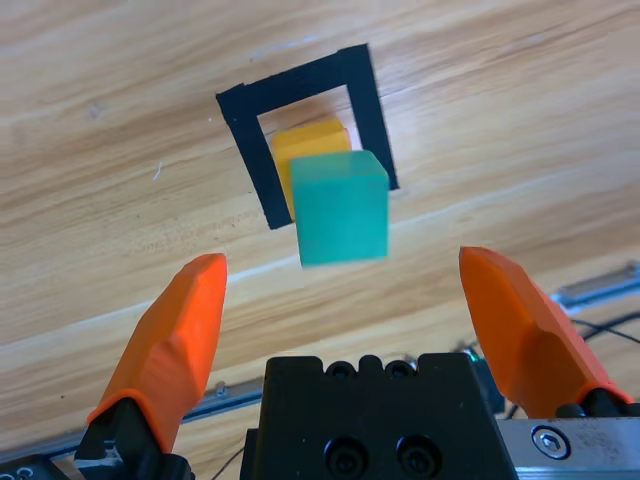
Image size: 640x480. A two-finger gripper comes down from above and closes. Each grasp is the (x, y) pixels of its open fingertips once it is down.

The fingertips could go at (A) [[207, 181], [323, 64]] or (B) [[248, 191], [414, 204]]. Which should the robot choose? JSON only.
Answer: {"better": "B", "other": "misses"}

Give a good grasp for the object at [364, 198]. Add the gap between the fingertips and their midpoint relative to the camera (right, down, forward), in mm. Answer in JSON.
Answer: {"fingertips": [[271, 202], [397, 177]], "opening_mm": 65, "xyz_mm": [8, -27, 198]}

